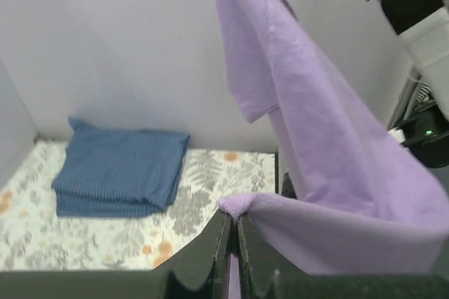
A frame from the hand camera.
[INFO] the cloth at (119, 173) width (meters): 0.306
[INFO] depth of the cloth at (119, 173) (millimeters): 830
